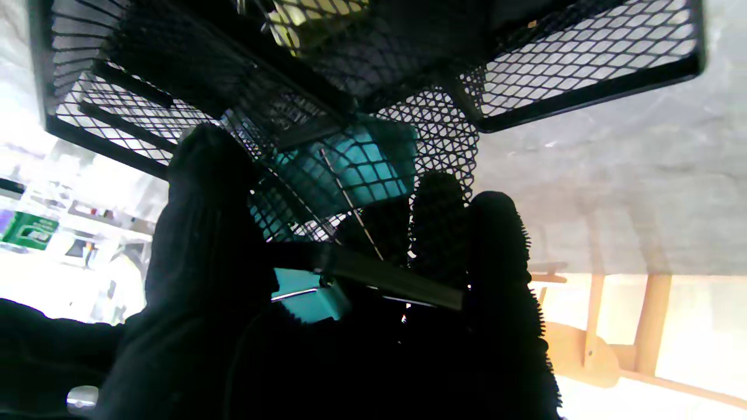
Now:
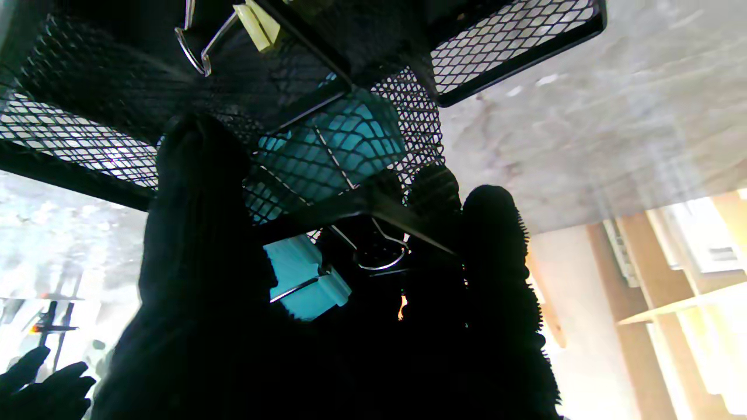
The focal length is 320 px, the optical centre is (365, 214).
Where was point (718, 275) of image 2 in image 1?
out of view
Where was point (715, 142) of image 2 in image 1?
out of view
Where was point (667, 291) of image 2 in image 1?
out of view
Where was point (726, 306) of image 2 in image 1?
out of view
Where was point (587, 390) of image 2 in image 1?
out of view
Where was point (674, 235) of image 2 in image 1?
out of view
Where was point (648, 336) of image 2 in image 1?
out of view
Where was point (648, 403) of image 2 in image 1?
out of view
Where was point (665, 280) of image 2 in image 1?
out of view
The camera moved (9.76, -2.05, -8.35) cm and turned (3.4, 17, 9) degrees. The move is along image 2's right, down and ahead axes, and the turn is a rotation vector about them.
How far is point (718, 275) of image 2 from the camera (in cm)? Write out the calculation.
Match in image 1: out of view, so can't triangulate
Depth ≈ 28.1 cm
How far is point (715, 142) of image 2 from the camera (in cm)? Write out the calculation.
Match in image 1: out of view, so can't triangulate
Depth ≈ 21.9 cm
